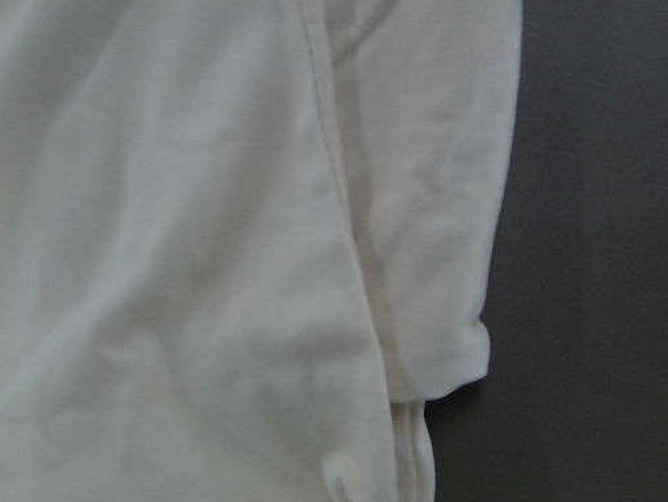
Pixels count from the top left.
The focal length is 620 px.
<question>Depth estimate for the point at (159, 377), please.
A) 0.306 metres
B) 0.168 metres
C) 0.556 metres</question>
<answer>B</answer>
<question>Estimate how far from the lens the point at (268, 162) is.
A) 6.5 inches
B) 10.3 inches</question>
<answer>A</answer>
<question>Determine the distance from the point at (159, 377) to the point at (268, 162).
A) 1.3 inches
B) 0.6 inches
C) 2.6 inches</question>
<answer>C</answer>
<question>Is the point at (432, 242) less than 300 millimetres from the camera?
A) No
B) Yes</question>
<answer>B</answer>
